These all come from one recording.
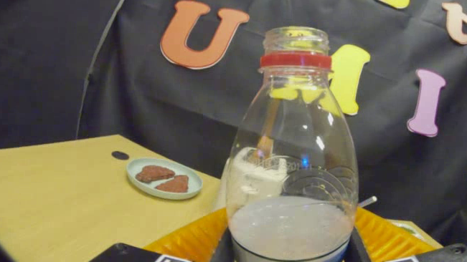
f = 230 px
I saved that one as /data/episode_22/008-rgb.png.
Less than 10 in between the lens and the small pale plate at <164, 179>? No
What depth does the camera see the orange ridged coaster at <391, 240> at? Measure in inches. 3.1 in
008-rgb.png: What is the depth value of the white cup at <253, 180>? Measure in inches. 3.6 in
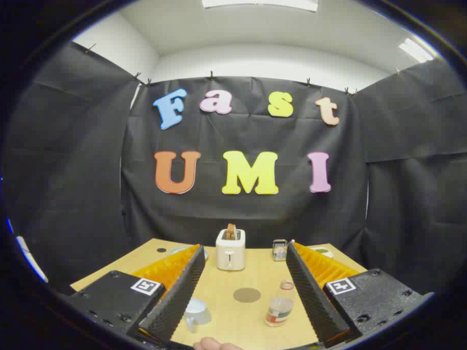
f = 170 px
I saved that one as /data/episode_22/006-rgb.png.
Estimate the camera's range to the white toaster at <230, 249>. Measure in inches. 24.3 in
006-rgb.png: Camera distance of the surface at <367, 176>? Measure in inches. 38.0 in
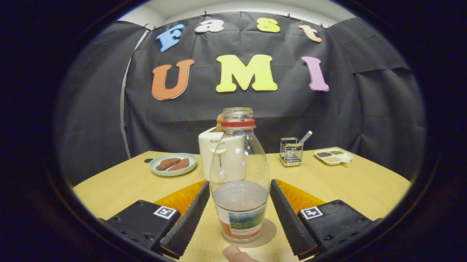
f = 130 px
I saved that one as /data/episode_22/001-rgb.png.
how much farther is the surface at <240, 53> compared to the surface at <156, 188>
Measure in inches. 15.3 in
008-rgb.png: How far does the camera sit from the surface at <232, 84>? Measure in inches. 31.5 in
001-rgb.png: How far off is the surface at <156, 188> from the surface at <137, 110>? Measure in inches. 28.6 in
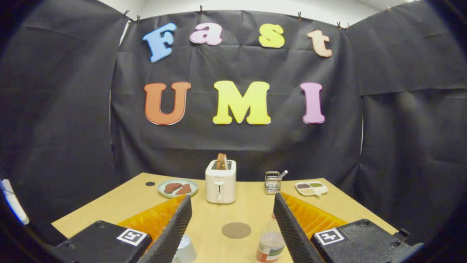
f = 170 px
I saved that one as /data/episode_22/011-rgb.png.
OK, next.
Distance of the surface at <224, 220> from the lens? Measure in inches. 19.6 in
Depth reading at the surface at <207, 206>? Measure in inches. 23.3 in
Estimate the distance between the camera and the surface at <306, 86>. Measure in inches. 39.3 in
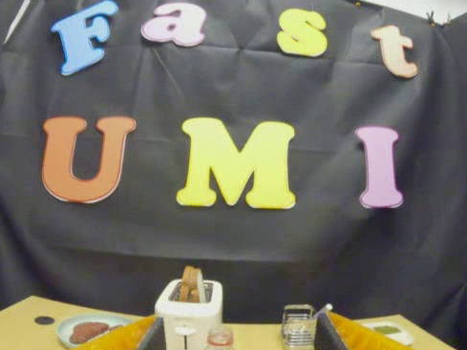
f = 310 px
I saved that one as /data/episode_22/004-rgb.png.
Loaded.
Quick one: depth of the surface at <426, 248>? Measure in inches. 35.1 in
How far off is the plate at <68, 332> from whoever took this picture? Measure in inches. 21.7 in
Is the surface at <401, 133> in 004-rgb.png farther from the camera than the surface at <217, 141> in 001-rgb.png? Yes
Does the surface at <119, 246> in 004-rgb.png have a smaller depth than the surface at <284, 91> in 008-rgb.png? No
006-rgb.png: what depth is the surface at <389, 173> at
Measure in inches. 30.1 in
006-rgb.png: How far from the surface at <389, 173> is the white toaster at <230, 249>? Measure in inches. 44.6 in
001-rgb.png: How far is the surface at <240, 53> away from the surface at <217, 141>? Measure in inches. 26.7 in
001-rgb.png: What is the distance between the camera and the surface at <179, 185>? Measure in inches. 11.8 in
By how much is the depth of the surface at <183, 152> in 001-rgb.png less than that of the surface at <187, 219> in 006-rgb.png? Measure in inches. 11.9 in
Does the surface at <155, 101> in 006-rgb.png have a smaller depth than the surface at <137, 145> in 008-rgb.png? No
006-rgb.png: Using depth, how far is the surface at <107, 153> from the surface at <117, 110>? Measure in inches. 15.2 in
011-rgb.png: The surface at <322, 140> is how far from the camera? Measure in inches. 39.3 in
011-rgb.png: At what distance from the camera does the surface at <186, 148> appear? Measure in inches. 39.2 in
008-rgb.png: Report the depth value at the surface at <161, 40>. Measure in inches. 33.2 in
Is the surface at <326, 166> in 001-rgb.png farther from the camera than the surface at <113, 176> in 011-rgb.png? No
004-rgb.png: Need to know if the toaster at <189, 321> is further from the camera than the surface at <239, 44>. No
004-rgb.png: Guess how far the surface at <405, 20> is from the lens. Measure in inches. 43.0 in
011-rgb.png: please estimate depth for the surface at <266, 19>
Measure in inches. 39.8 in
